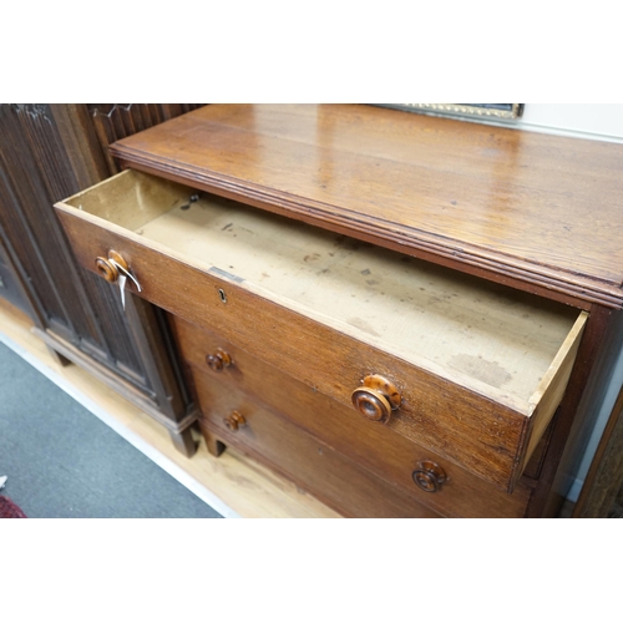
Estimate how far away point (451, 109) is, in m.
0.882
